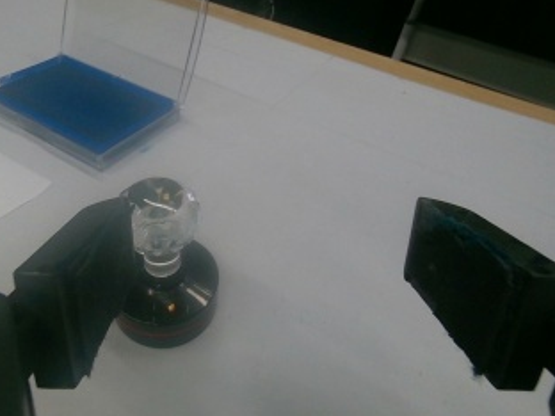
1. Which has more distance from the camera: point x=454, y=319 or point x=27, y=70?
point x=27, y=70
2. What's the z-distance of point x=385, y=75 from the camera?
17.2 inches
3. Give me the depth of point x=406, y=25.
62.5 inches
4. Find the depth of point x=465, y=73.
63.5 inches
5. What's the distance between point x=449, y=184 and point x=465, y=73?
60.2 inches
